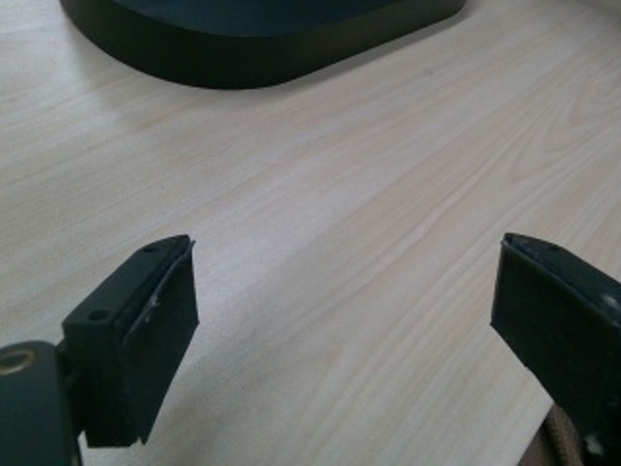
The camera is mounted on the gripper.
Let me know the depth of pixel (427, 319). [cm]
16.8 centimetres
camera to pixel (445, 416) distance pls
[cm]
15.1 centimetres
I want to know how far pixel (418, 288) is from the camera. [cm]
17.4 centimetres
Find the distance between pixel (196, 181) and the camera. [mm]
172 millimetres
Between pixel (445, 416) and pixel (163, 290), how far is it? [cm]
11.8 centimetres
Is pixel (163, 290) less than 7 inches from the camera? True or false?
True
